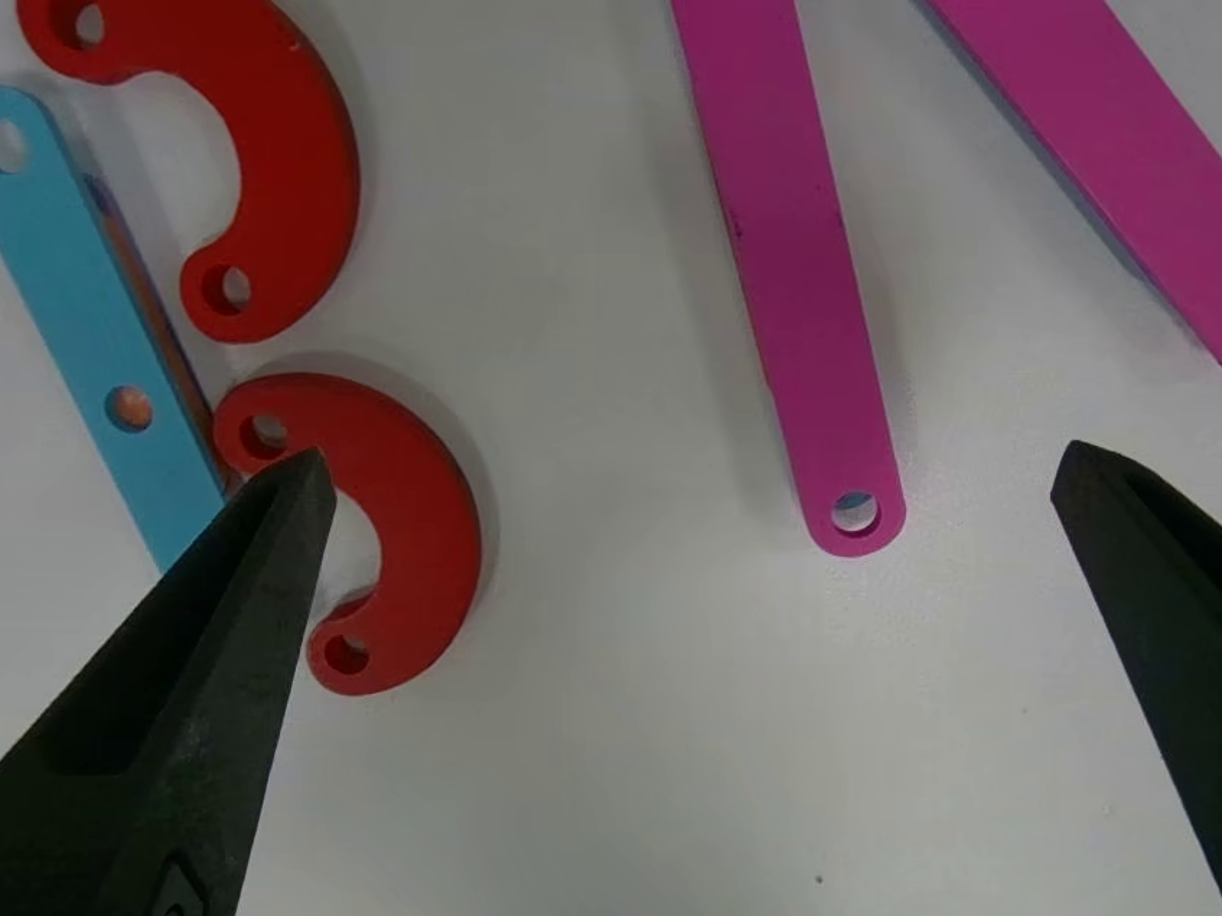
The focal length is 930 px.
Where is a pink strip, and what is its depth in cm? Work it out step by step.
Position in the image: (817, 384)
Endpoints: (742, 283), (850, 258)
Size in pixels = sqrt((850 - 742)^2 + (283 - 258)^2) = 111 px
Actual size: about 2.0 cm
Distance = focal length * actual size / size in pixels = 930 * 2.0 / 111 = 16.8 cm
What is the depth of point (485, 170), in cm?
17.3
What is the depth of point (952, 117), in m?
0.167
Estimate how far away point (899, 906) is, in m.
0.226
